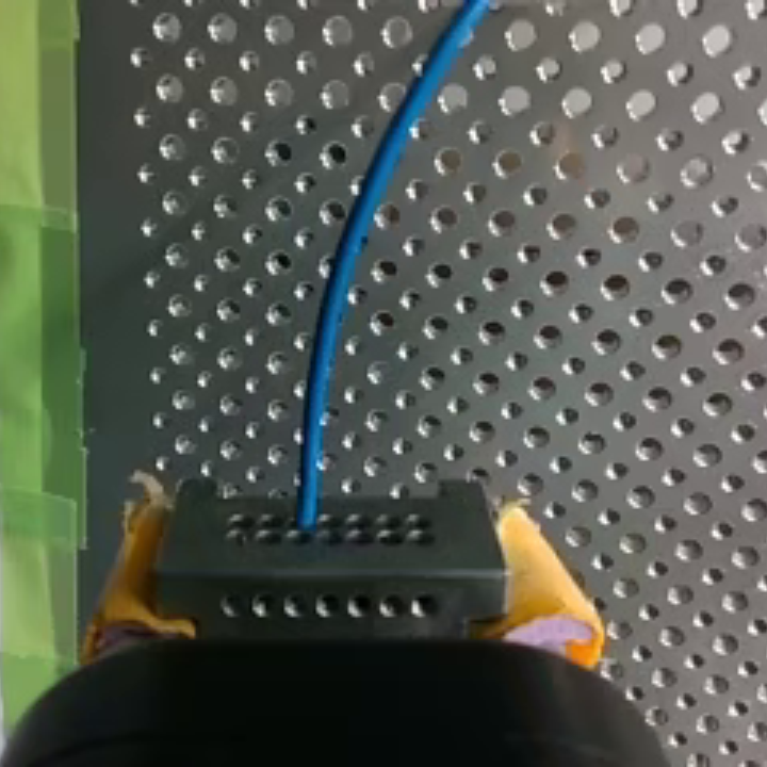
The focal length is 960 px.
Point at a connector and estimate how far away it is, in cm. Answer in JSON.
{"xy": [330, 580], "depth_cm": 11.8}
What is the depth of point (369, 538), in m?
0.126
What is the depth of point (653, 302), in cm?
33.2
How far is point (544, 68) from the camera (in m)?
0.309
